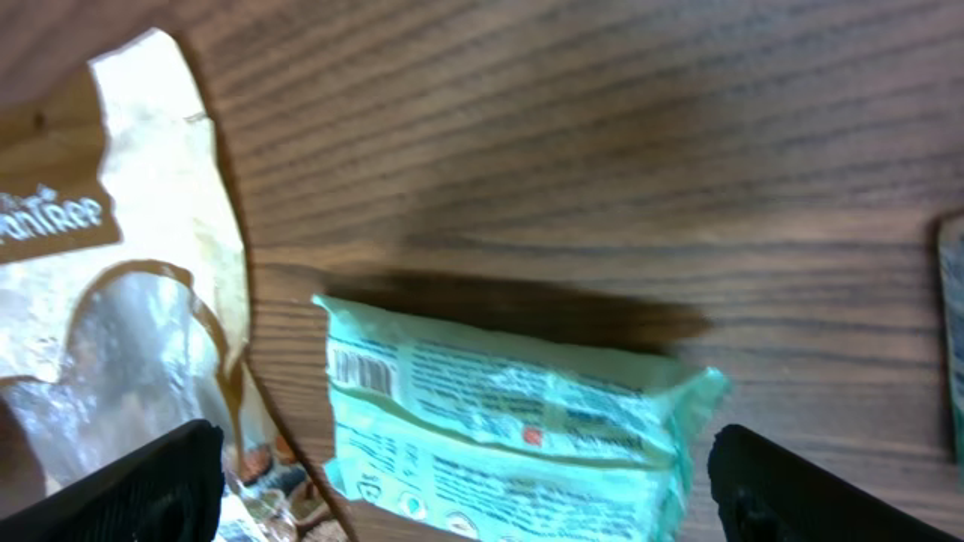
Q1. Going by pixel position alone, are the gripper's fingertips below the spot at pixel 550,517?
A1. No.

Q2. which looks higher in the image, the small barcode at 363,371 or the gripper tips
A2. In the image, the small barcode at 363,371 appears higher than the gripper tips.

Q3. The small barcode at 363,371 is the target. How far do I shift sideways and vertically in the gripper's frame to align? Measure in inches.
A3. 1 inch to the left and 1 inch down.

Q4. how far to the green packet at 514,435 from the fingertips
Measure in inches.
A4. 2 inches.

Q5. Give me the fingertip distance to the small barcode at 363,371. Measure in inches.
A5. 3 inches.

